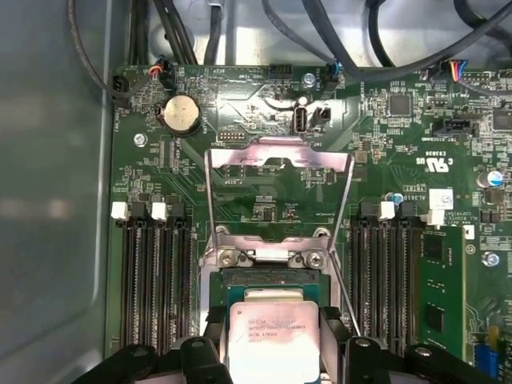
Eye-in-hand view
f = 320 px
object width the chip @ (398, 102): 0.4 inches
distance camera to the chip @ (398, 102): 7.0 inches
